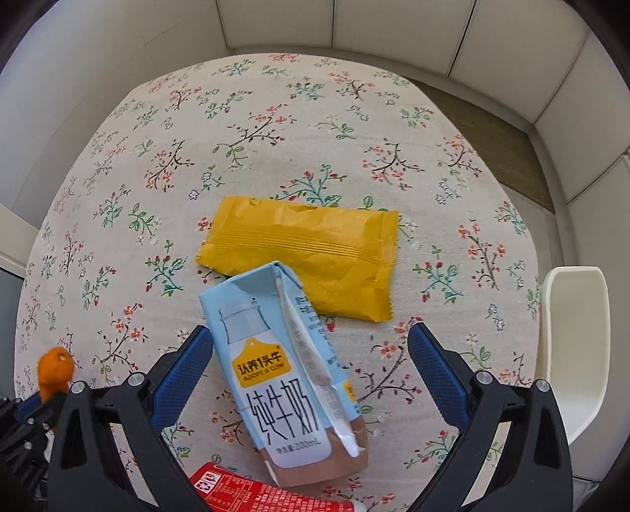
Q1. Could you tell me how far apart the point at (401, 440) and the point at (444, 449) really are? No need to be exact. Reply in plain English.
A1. It's about 4 cm.

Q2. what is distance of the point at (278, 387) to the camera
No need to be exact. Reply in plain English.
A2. It's about 11 cm away.

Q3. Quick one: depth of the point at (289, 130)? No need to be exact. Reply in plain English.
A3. I'd estimate 19 cm.

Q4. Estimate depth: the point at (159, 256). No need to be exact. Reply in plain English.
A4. Its depth is about 16 cm.

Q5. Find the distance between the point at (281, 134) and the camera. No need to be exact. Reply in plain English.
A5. Roughly 19 cm.

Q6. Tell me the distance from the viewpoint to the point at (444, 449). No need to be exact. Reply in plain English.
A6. Roughly 12 cm from the viewpoint.

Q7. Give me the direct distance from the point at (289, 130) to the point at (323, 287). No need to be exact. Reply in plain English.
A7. Somewhere around 14 cm.

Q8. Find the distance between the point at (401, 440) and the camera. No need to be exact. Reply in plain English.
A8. 12 cm.

